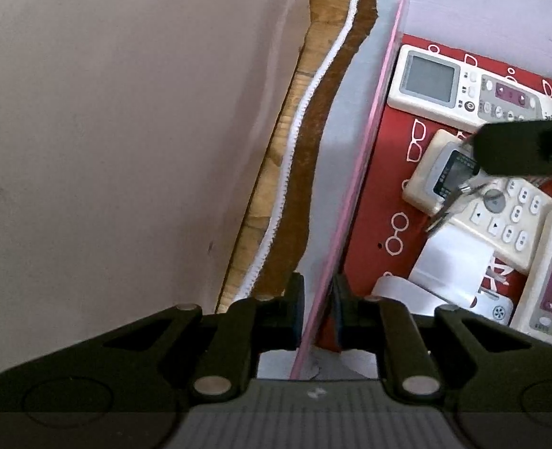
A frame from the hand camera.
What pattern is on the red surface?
The red surface has white outline drawings, some of which look like glasses.

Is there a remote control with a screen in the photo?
Yes, there is.

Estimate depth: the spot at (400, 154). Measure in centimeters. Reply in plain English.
In this image, the depth of the spot at (400, 154) is roughly 23.3 centimeters.

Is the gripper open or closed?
It is open.

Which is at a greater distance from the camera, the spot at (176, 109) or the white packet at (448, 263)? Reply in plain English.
Of the spot at (176, 109) and the white packet at (448, 263), the more remote from the camera is the white packet at (448, 263).

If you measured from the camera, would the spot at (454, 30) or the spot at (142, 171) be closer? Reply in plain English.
In the comparison between the spot at (454, 30) and the spot at (142, 171), the closer to the camera is the spot at (142, 171).

